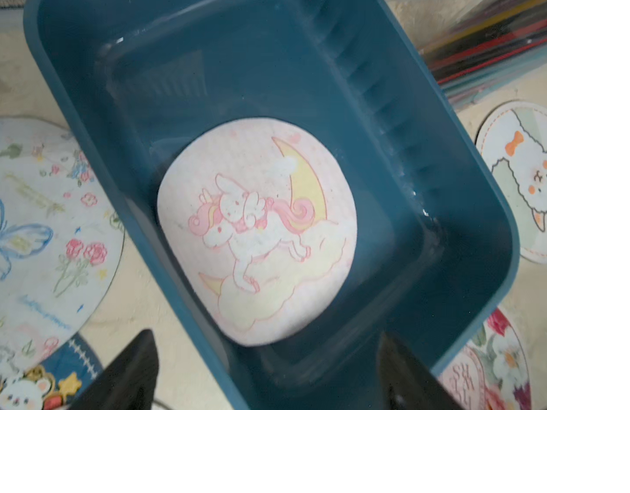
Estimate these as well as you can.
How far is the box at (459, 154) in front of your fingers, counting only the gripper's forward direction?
The box at (459, 154): 16.2 centimeters.
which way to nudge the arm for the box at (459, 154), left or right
It's right for the box at (459, 154).
